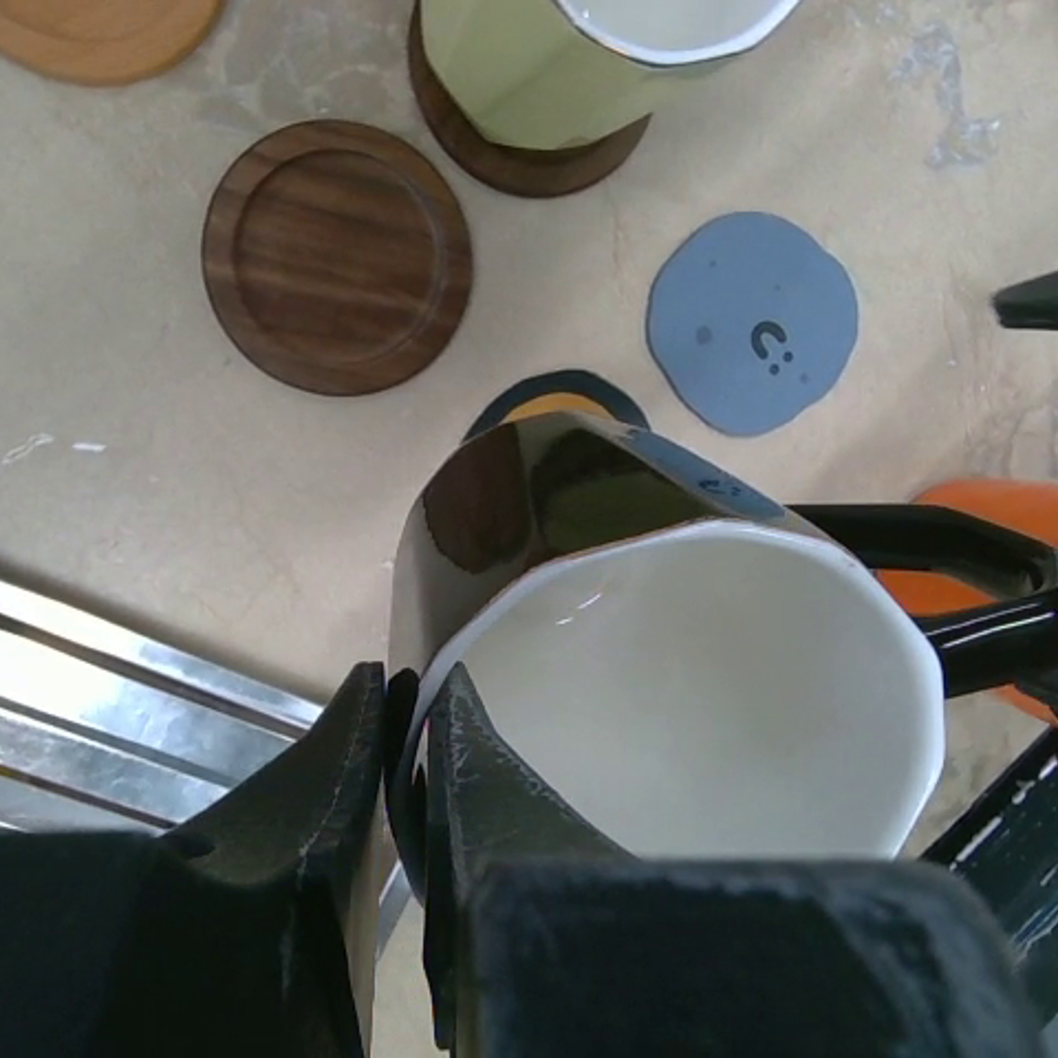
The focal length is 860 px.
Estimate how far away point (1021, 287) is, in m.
0.150
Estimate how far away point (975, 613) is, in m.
0.134
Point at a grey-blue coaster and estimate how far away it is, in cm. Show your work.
Pixel: (750, 318)
Endpoints: (679, 394), (824, 249)
Span in the image = √((824 − 679)² + (394 − 249)²) = 205 px
True span ≈ 8.2 cm
Distance from the camera = focal length × true span ÷ span in the image = 860 × 8.2 ÷ 205 = 34.4 cm
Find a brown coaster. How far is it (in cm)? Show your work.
Pixel: (340, 265)
Endpoints: (337, 122), (337, 393)
Span in the image = 393 − 122 = 271 px
True span ≈ 8.8 cm
Distance from the camera = focal length × true span ÷ span in the image = 860 × 8.8 ÷ 271 = 27.9 cm
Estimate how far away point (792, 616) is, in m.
0.145
